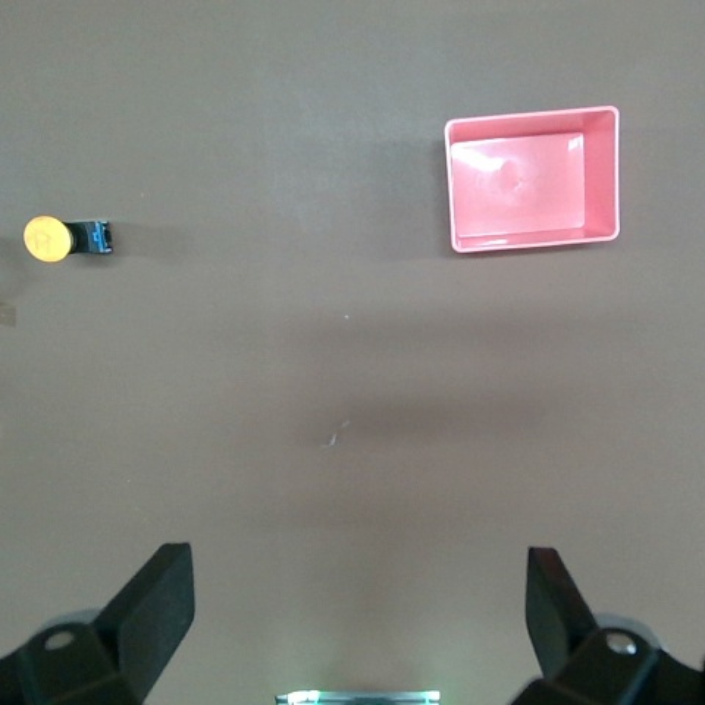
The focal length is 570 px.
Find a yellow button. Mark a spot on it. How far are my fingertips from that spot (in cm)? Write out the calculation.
Where the fingertips would meet: at (365, 561), depth ≈ 16.4 cm
Yellow button: at (49, 241), depth ≈ 48.4 cm
Ahead = object depth − fingertip depth = 48.4 − 16.4 = 32.0 cm
Right of the fingertips ≈ -29.3 cm
Down from the fingertips ≈ -15.7 cm
Straight-line distance = √(ahead² + right² + down²) = √(32.0² + (-29.3)² + (-15.7)²) = 46.1 cm
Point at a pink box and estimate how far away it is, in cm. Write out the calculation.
Pixel: (532, 175)
Edge pixels: (448, 185), (617, 173)
Apparent size = √((617 − 448)² + (185 − 173)²) = 169 px
True size ≈ 15.2 cm
Distance = focal length × true size / apparent size = 570 × 15.2 / 169 = 51.3 cm
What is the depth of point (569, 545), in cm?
63.6
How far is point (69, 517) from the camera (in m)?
0.63
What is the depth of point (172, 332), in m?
0.58
